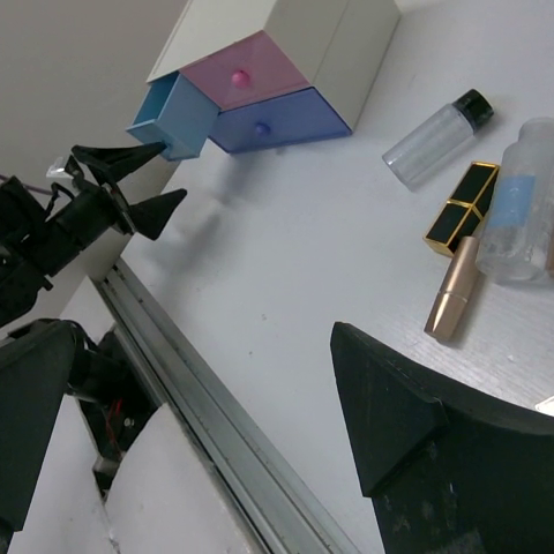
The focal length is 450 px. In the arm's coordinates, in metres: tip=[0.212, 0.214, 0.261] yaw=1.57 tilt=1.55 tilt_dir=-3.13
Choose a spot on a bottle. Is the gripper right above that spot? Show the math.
Bottle: at (514, 245)
Spot straight below the gripper: (477, 478)
Error right in the picture ≈ 0.081 m
Error up in the picture ≈ 0.124 m
Picture right, in the arm's axes = (cos(yaw), sin(yaw)) = (cos(1.57), sin(1.57)) = (0.001, 1.000)
Picture up, in the arm's axes = (-sin(yaw), cos(yaw)) = (-1.000, 0.001)
Move = error right · picture right + error up · picture up = 0.081 · (0.001, 1.000) + 0.124 · (-1.000, 0.001) = (-0.124, 0.081) m
Target = tip + move = (0.212, 0.214) + (-0.124, 0.081) = (0.088, 0.295) m
Distance to move = √((-0.124)² + 0.081²) = 0.148 m
Lined up (within 0.02 m)? 0.148 ≥ 0.02, so no
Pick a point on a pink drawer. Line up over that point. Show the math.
Pink drawer: at (249, 72)
Spot straight below the gripper: (477, 478)
Error right in the picture ≈ -0.050 m
Error up in the picture ≈ 0.392 m
Picture right, in the arm's axes = (cos(yaw), sin(yaw)) = (cos(1.57), sin(1.57)) = (0.001, 1.000)
Picture up, in the arm's axes = (-sin(yaw), cos(yaw)) = (-1.000, 0.001)
Move = error right · picture right + error up · picture up = -0.050 · (0.001, 1.000) + 0.392 · (-1.000, 0.001) = (-0.392, -0.050) m
Target = tip + move = (0.212, 0.214) + (-0.392, -0.050) = (-0.180, 0.164) m
Distance to move = √((-0.392)² + (-0.050)²) = 0.395 m
Lined up already (within 0.02 m)? 0.395 ≥ 0.02, so no
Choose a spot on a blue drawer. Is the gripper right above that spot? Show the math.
Blue drawer: at (176, 115)
Spot straight below the gripper: (477, 478)
Error right in the picture ≈ -0.153 m
Error up in the picture ≈ 0.406 m
Picture right, in the arm's axes = (cos(yaw), sin(yaw)) = (cos(1.57), sin(1.57)) = (0.001, 1.000)
Picture up, in the arm's axes = (-sin(yaw), cos(yaw)) = (-1.000, 0.001)
Move = error right · picture right + error up · picture up = -0.153 · (0.001, 1.000) + 0.406 · (-1.000, 0.001) = (-0.406, -0.153) m
Target = tip + move = (0.212, 0.214) + (-0.406, -0.153) = (-0.194, 0.061) m
Distance to move = √((-0.406)² + (-0.153)²) = 0.434 m
Lined up (within 0.02 m)? 0.434 ≥ 0.02, so no
